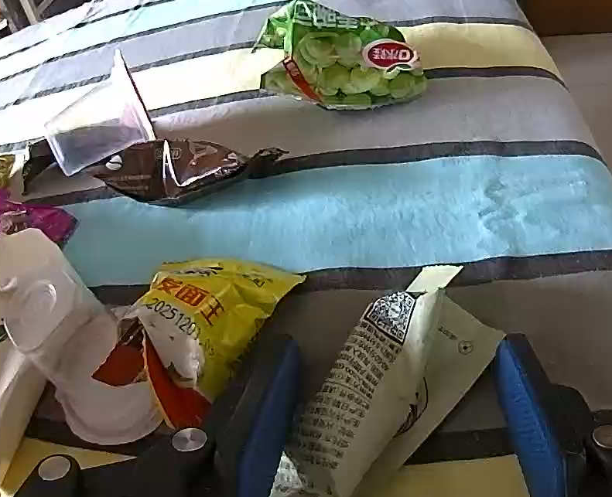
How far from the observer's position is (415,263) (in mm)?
140

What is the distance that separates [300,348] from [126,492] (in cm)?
6.8

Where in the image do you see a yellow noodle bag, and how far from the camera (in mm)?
(212, 313), 118 mm

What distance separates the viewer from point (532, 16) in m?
0.990

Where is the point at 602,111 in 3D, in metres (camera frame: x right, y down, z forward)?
(0.625, -0.296, 0.847)

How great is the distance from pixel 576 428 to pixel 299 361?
0.072 m

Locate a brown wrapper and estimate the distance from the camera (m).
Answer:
(181, 170), 0.170 m

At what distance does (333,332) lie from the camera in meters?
0.132

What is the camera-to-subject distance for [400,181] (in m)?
0.159

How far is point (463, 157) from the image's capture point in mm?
160

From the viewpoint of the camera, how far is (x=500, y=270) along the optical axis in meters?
0.131

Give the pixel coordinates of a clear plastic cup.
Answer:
[104, 124]

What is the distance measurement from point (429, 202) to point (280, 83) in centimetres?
7.2

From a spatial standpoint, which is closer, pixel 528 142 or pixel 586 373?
pixel 586 373

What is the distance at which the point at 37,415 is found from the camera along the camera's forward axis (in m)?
0.136

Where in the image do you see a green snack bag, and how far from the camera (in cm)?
(347,62), 17.3 cm

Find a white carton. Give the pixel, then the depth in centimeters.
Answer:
(3, 352), 12.8 centimeters

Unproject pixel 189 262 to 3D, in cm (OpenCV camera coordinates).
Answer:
(-3.9, 0.5, 15.4)

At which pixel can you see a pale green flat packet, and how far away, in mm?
(390, 390), 109 mm

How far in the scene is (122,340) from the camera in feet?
0.372

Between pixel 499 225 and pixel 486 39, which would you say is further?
pixel 486 39

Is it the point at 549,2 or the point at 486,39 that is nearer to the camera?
the point at 486,39

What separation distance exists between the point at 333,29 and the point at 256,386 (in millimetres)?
135
